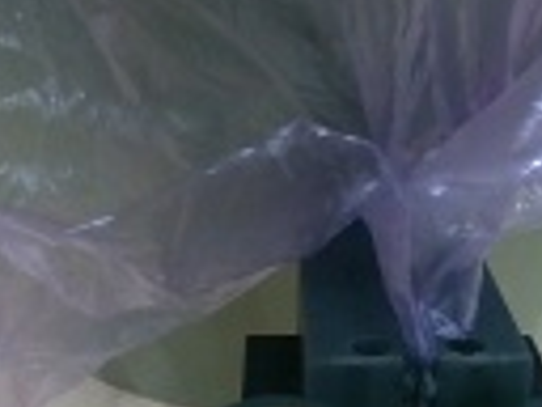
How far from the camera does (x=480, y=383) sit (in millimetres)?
80

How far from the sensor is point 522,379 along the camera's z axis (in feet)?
0.265

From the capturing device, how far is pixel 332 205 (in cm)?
9.7

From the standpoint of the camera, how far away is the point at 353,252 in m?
0.099

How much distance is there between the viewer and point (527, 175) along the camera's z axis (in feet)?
0.305
